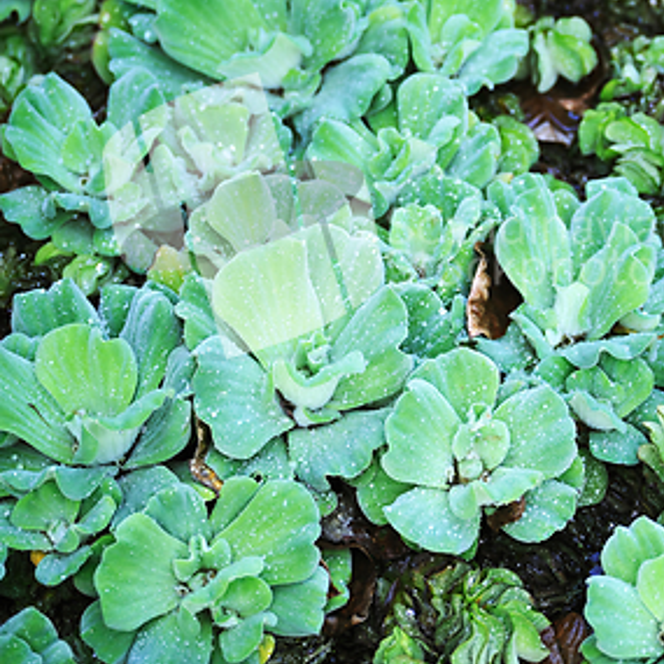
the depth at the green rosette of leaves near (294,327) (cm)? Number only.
68.3
